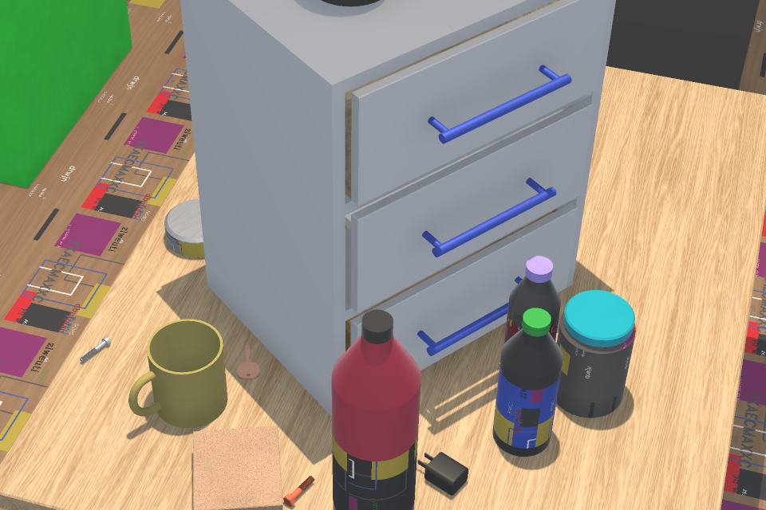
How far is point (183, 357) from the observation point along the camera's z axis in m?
1.67

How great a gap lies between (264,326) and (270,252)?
0.14m

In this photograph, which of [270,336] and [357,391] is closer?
[357,391]

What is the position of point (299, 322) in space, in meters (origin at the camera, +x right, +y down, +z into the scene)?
(-0.095, 0.077, 1.614)

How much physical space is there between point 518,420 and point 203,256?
0.50 m

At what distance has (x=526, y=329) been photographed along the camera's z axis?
1.50 m

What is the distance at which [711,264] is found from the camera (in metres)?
1.85

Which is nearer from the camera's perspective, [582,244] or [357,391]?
[357,391]

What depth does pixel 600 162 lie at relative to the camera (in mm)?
2001

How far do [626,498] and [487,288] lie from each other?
0.956 feet

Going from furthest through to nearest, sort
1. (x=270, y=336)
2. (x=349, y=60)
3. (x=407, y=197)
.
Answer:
(x=270, y=336) → (x=407, y=197) → (x=349, y=60)

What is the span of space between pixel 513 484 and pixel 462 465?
0.209 ft

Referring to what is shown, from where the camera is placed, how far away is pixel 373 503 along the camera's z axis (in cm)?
145.8

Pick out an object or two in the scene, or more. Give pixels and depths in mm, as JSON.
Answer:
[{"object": "bottle", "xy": [527, 387], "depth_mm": 1533}]

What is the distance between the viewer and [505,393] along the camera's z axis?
156.0cm

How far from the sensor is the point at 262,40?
139.5 cm

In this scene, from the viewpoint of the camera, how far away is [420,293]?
1589mm

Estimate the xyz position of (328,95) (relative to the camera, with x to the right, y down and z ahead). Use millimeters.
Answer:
(-51, -150, 1332)
